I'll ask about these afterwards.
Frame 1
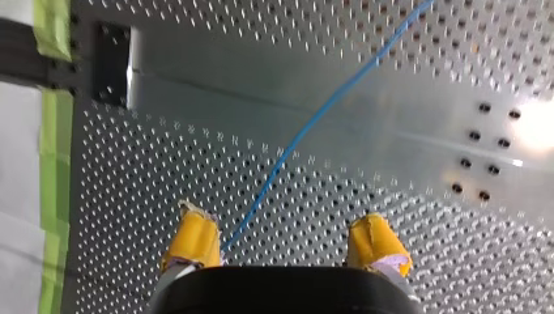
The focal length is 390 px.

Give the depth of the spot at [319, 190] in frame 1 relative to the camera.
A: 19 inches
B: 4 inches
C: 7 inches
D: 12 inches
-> A
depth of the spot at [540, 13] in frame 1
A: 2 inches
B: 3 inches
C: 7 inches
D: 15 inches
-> D
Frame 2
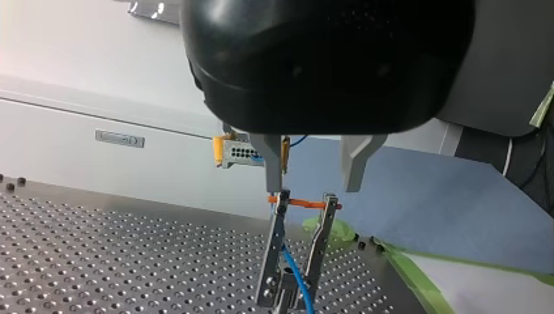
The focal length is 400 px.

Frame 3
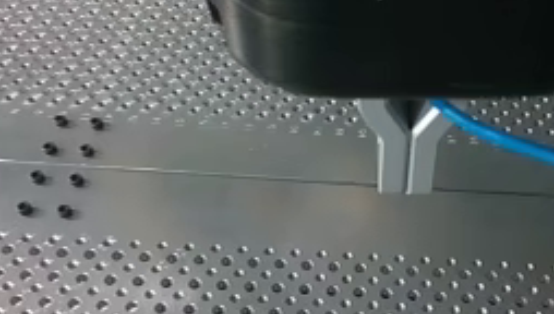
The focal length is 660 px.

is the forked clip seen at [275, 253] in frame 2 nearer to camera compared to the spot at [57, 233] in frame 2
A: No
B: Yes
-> B
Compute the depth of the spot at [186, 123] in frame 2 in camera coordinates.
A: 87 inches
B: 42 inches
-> B
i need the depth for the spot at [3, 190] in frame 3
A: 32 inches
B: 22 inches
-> B
